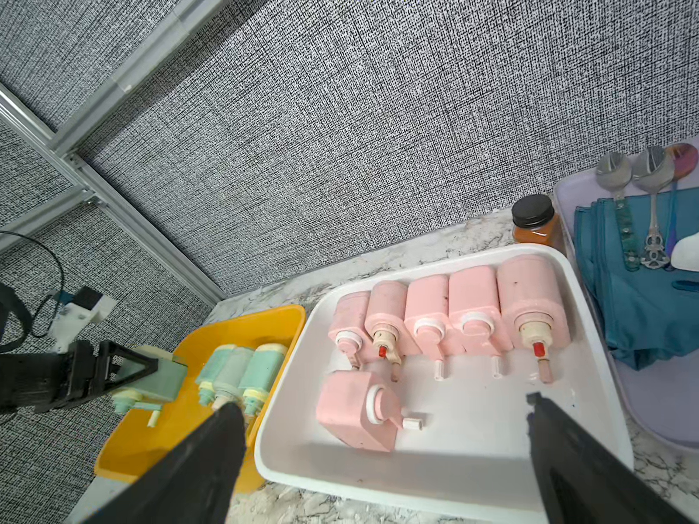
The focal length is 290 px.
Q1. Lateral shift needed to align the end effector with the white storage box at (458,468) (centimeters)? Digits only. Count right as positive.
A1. +7.0

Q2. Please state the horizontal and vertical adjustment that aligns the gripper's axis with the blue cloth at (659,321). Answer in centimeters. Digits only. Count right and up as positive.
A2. [+24.1, -7.7]

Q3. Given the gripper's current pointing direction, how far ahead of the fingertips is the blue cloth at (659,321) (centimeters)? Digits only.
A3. 14.7

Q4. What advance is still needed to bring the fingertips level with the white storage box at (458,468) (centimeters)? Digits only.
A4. 10.7

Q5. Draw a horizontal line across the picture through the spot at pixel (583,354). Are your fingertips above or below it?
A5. below

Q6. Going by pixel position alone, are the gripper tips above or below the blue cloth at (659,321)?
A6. below

